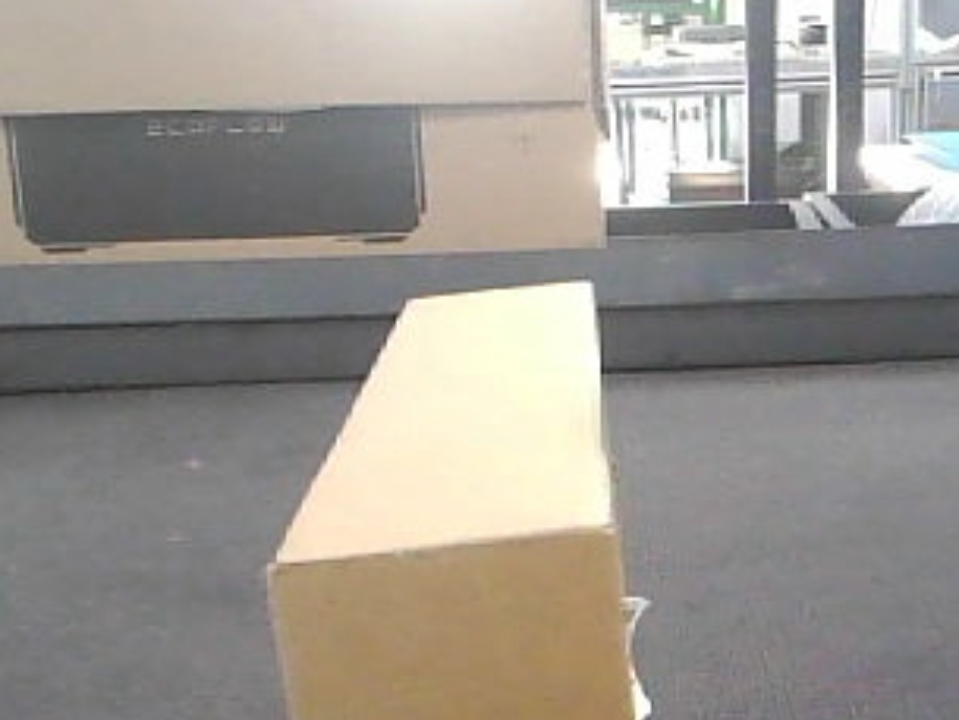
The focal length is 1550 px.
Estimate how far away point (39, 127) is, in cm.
94.9
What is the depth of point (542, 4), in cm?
93.6
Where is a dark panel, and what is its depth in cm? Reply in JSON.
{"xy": [218, 177], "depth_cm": 95.9}
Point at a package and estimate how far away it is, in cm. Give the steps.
Position in the image: (460, 605)
Edges: (282, 665), (629, 628)
Size in pixels = √((629 - 282)² + (665 - 628)²) = 349 px
True size ≈ 5.5 cm
Depth = focal length × true size / size in pixels = 1550 × 5.5 / 349 = 24.4 cm
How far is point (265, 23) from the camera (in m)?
0.934
